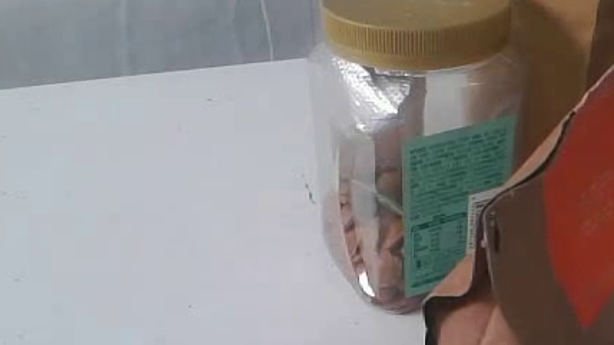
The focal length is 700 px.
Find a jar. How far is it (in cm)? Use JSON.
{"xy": [415, 73], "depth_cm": 31.6}
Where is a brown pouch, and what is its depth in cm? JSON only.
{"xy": [533, 319], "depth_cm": 21.9}
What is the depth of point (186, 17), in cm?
75.7
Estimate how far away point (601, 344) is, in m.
0.27
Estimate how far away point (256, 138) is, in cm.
57.2
